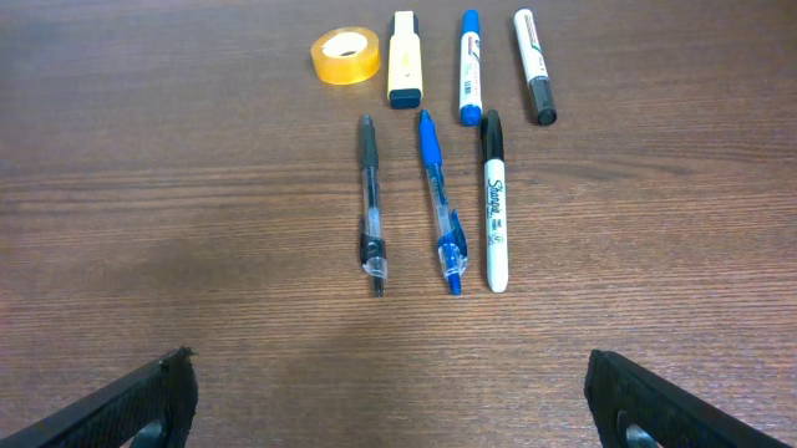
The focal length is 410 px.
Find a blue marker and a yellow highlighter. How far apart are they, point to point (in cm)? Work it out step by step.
Blue marker: pixel (468, 47), depth ≈ 31.9 cm
Yellow highlighter: pixel (405, 79), depth ≈ 30.3 cm
Gap in the image plane ≈ 5.9 cm
Depth gap = 31.9 - 30.3 = 1.6 cm
Distance = √(gap in the image plane² + depth gap²) = √(5.9² + 1.6²) = 6.1 cm
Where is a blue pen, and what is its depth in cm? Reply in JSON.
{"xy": [452, 244], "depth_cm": 22.3}
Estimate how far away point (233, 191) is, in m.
0.270
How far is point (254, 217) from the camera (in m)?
0.255
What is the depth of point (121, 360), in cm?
20.7
